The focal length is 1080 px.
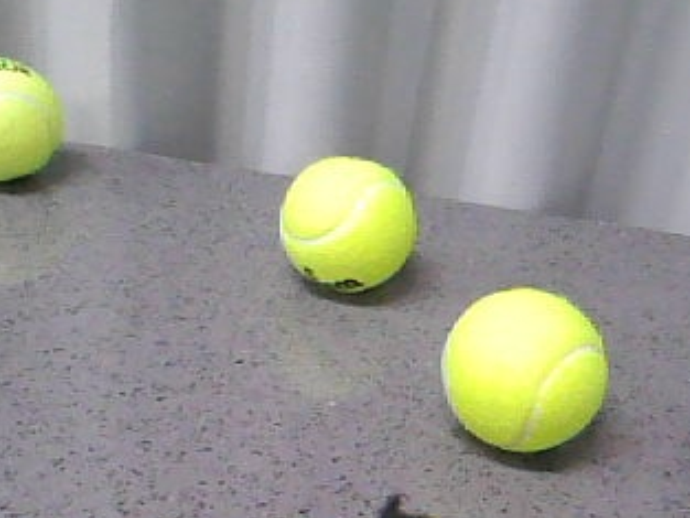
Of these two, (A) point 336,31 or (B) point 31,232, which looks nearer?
(B) point 31,232

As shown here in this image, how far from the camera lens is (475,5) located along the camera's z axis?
640mm

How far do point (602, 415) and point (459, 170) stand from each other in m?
0.24

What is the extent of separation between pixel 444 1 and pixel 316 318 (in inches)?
9.01

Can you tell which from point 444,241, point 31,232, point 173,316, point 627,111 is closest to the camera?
point 173,316

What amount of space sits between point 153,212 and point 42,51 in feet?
0.47

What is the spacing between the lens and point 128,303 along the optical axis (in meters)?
0.52

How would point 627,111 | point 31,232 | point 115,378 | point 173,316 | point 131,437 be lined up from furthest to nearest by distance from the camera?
1. point 627,111
2. point 31,232
3. point 173,316
4. point 115,378
5. point 131,437

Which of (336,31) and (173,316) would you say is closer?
(173,316)

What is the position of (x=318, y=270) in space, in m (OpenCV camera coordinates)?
(-0.013, 0.005, 0.527)

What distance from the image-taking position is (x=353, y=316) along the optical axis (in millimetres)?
530

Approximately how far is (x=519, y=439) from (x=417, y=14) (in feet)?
1.01

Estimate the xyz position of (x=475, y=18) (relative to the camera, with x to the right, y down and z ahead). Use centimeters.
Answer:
(7.6, -14.0, 64.3)

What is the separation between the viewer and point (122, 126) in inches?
26.34

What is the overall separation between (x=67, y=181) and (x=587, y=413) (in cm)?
33.6

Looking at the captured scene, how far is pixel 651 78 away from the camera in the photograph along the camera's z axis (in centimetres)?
65.9

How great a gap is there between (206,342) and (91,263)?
0.09 meters

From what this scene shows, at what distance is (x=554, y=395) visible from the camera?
0.42 m

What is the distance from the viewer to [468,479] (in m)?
0.43

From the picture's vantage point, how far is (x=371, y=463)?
1.410 feet

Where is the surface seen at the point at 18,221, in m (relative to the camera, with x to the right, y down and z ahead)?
(-0.171, -0.019, 0.576)

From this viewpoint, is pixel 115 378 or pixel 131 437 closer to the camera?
pixel 131 437

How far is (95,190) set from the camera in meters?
0.62
